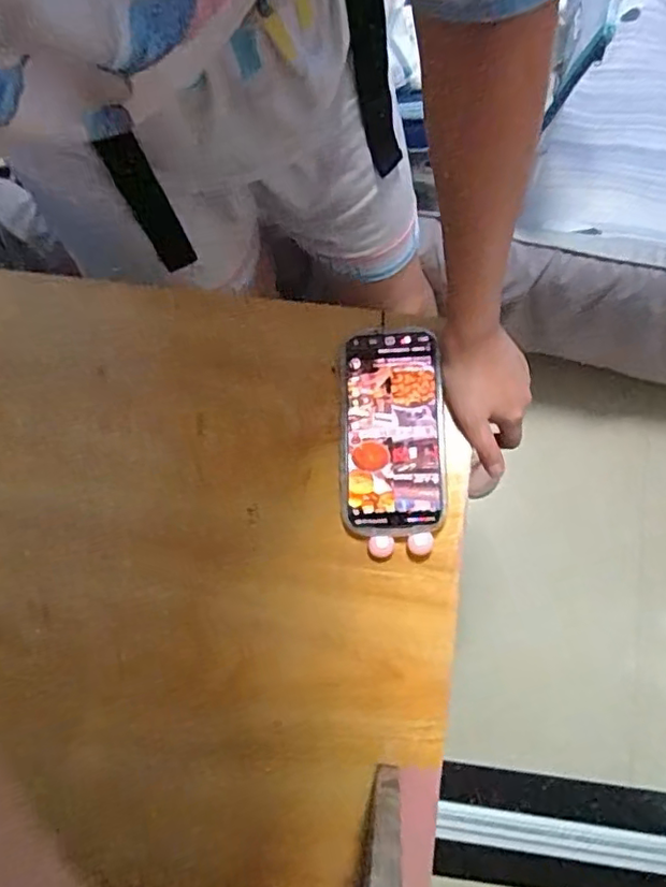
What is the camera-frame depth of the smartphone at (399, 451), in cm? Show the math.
Edges: (405, 328), (409, 550)
Actual size parallel to the image plane ≈ 17.5 cm
Apparent size = sqrt((409 - 405)^2 + (550 - 328)^2) = 222 px
Focal length ≈ 640 px
Distance = focal length * actual size / apparent size = 640 * 17.5 / 222 = 50.5 cm
